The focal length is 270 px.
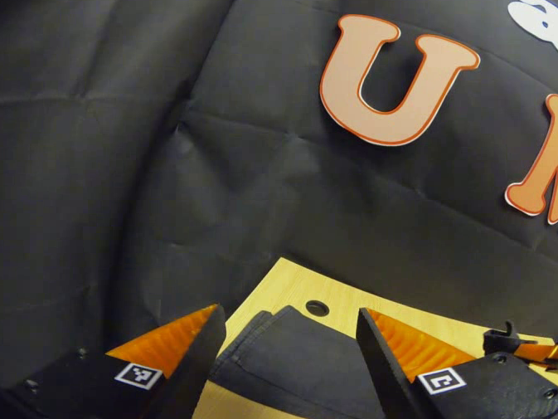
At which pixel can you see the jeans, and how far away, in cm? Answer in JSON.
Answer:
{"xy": [295, 372], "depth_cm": 37.1}

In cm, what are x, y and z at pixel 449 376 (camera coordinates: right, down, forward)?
(5.8, 6.8, 6.0)

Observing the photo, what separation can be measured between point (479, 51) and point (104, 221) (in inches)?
37.19

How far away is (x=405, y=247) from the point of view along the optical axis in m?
0.608

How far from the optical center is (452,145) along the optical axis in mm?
463

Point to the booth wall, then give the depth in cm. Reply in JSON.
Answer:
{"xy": [95, 143], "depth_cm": 40.9}

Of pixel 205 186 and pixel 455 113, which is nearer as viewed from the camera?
pixel 455 113

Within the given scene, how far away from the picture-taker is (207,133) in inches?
24.24

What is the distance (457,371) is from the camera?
0.203 ft

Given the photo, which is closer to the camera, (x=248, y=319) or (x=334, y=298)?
(x=248, y=319)

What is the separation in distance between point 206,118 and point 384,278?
2.165 ft

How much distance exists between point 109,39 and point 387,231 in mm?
779

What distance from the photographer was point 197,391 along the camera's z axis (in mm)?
91

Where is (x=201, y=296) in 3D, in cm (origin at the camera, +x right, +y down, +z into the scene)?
(-24.0, 30.6, 75.7)

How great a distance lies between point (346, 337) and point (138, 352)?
1.672 ft

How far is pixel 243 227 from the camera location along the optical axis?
0.748m

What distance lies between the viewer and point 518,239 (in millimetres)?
441

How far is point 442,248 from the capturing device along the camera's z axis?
56.1 cm

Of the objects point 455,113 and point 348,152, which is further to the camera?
point 348,152
